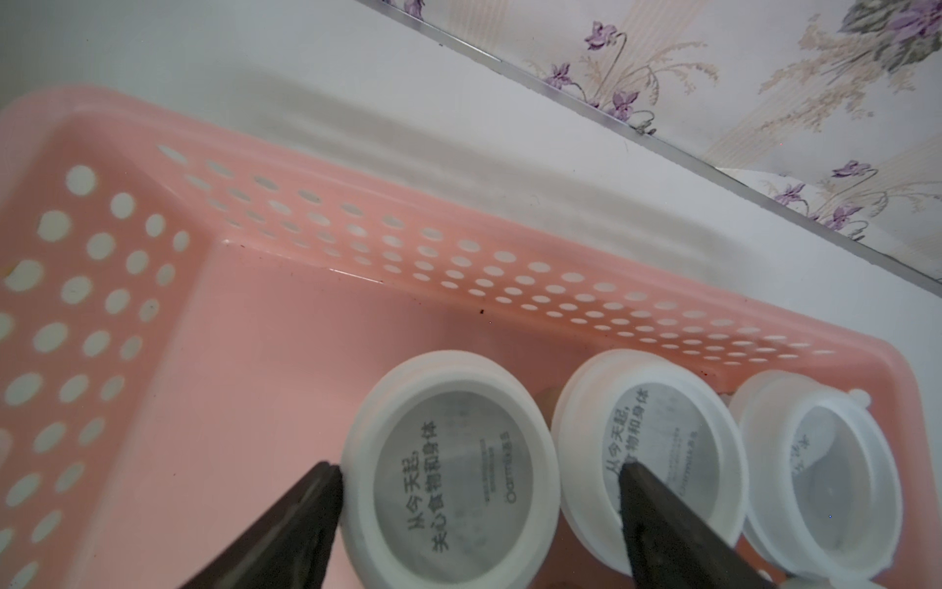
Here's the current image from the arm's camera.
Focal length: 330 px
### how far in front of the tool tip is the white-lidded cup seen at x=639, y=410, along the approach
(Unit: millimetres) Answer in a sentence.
The along-axis distance from the fingertips to the white-lidded cup seen at x=639, y=410 works out to 27 mm.

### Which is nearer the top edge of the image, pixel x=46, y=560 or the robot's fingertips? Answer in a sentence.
The robot's fingertips are nearer the top of the image than pixel x=46, y=560.

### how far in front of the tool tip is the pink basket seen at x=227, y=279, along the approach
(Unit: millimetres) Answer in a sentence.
The along-axis distance from the fingertips to the pink basket seen at x=227, y=279 works out to 87 mm.

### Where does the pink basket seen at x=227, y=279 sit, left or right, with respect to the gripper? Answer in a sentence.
With respect to the fingers, the pink basket seen at x=227, y=279 is located on the left.

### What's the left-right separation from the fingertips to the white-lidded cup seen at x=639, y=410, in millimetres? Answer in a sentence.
For the fingers to line up with the white-lidded cup seen at x=639, y=410, the hand should shift 60 mm to the right.

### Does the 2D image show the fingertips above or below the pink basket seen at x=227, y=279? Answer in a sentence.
In the 2D image, the fingertips are below the pink basket seen at x=227, y=279.

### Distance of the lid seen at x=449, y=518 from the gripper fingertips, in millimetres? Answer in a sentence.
From the fingertips, the distance to the lid seen at x=449, y=518 comes to 11 mm.

